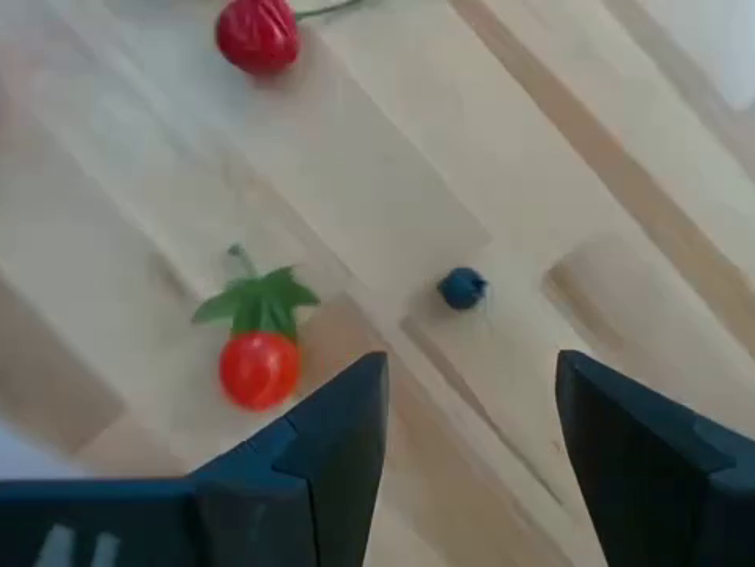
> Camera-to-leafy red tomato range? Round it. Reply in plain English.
I'd estimate 16 cm.
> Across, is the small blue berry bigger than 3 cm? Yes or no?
No.
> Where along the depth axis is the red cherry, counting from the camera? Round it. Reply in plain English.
Somewhere near 16 cm.
